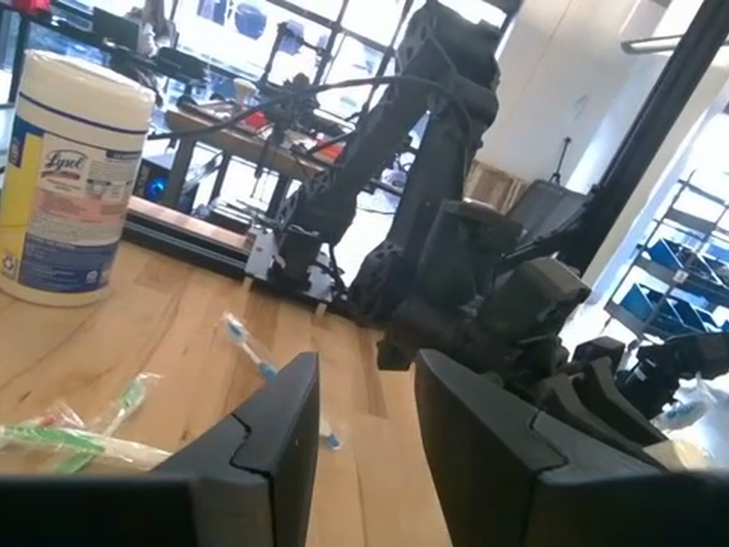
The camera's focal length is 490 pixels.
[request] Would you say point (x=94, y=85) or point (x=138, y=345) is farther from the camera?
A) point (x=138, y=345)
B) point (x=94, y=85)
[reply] A)
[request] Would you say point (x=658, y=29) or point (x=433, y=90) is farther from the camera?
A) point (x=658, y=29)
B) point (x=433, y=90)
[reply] A)
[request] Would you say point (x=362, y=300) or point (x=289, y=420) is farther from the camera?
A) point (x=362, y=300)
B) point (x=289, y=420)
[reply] A)
